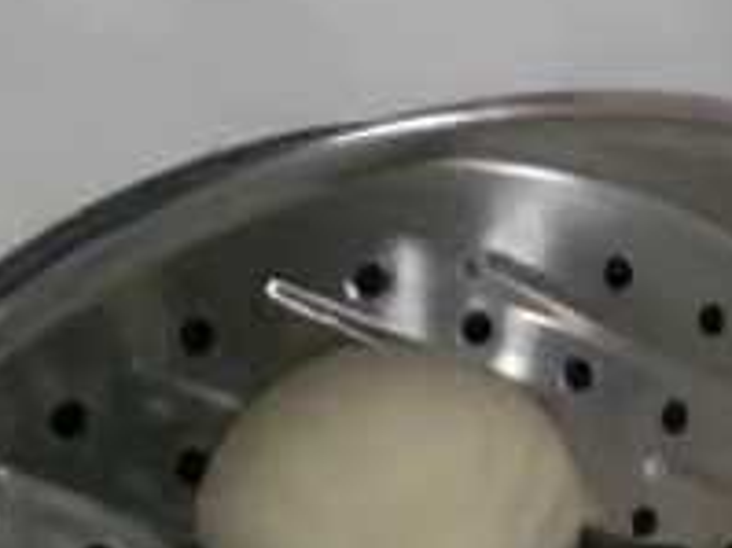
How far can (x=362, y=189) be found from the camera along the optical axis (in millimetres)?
228

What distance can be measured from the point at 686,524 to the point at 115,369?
0.410 ft

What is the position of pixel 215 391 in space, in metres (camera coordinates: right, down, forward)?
(-0.028, 0.022, 0.226)

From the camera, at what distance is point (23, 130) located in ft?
1.186

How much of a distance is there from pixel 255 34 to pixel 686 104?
0.229 meters

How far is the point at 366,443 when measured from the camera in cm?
22.6

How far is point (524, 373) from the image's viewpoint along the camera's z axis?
0.804 ft

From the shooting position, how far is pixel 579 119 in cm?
17.1

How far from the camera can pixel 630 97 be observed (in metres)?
0.171

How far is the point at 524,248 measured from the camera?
0.244 meters

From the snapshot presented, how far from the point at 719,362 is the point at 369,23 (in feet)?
0.598

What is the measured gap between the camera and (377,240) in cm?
23.3

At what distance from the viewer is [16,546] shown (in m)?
0.216

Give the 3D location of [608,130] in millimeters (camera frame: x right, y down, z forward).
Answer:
(34, -20, 175)

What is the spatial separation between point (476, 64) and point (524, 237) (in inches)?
6.80

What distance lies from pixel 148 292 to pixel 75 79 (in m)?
0.167

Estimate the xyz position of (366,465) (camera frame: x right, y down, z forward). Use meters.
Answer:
(0.000, 0.035, 0.225)
